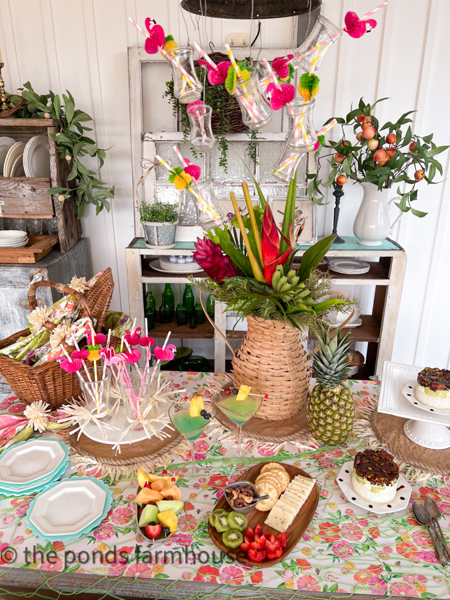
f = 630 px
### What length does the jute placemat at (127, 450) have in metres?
0.33 meters

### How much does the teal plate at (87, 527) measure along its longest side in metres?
0.23 meters

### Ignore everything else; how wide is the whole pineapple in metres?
0.12 meters

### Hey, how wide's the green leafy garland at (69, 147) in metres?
0.21 meters

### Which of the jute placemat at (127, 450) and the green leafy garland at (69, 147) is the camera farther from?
the green leafy garland

